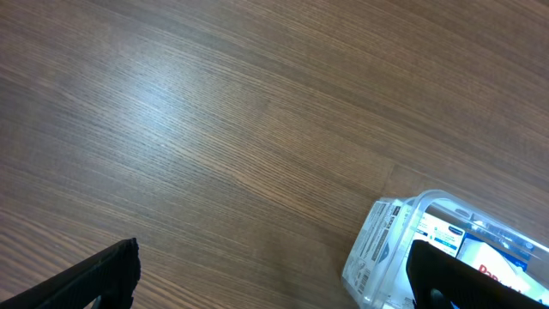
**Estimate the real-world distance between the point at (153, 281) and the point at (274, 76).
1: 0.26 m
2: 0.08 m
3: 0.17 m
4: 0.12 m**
1

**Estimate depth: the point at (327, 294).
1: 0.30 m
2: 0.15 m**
1

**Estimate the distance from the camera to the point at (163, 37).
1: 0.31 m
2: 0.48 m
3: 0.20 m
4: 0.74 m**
1

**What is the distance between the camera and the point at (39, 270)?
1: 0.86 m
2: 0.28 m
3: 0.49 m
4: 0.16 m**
2

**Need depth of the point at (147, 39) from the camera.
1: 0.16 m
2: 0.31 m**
2

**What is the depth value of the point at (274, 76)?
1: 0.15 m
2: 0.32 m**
2

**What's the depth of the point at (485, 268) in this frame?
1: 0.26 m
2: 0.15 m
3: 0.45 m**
1

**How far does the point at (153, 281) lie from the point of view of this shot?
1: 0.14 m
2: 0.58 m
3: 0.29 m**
3

